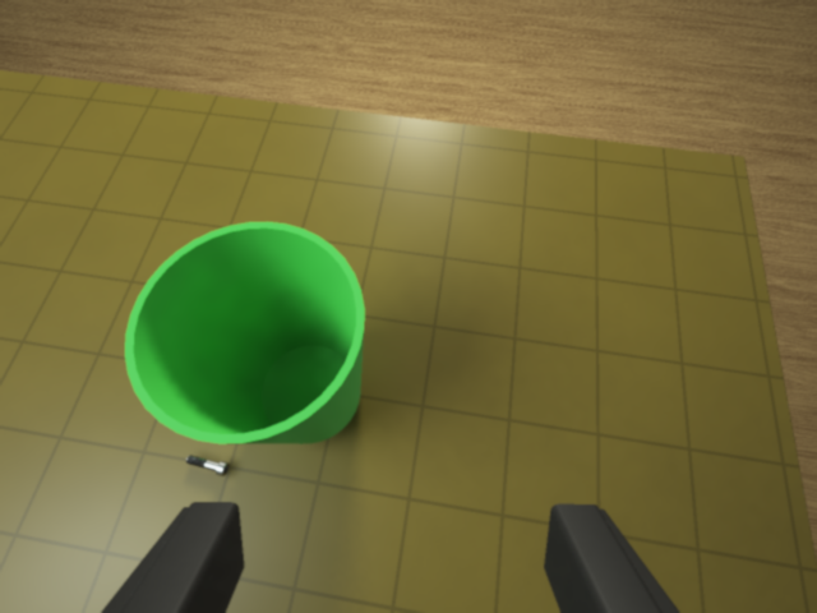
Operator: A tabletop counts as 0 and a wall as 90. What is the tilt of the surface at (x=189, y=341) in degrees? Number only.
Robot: 83
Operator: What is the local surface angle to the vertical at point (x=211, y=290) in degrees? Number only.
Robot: 7
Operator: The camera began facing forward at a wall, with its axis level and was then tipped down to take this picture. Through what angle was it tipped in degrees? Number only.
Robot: 66
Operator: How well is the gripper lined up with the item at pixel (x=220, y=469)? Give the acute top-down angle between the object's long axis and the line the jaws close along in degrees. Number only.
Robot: 14
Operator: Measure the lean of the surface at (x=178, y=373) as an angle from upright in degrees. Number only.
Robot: 7
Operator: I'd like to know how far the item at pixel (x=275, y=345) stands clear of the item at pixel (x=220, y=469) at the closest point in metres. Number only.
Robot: 0.027
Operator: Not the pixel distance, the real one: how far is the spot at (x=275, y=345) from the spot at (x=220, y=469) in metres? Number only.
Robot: 0.073
